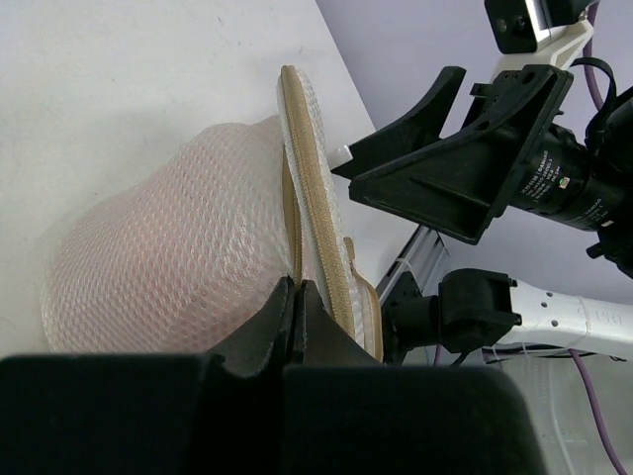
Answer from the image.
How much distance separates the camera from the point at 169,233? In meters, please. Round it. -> 0.17m
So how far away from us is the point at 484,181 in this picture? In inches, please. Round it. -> 9in
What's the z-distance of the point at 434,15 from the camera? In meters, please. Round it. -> 0.60m
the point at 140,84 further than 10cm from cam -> Yes
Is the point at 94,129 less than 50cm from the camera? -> Yes
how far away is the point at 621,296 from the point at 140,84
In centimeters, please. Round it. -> 77cm
